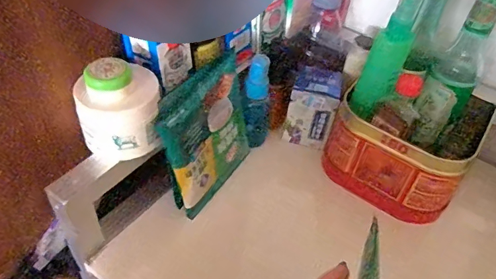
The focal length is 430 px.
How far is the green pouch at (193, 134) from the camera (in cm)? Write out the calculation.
Opposite edges: (231, 49), (191, 218)
Physical span ≈ 17.7 cm
Span in pixels = √((231 − 191)² + (218 − 49)²) = 174 px
Depth = focal length × physical span / span in pixels = 430 × 17.7 / 174 = 43.7 cm
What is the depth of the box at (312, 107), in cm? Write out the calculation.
Opposite edges: (322, 69), (305, 146)
Physical span ≈ 9.6 cm
Span in pixels = √((322 − 305)² + (146 − 69)²) = 79 px
Depth = focal length × physical span / span in pixels = 430 × 9.6 / 79 = 52.3 cm
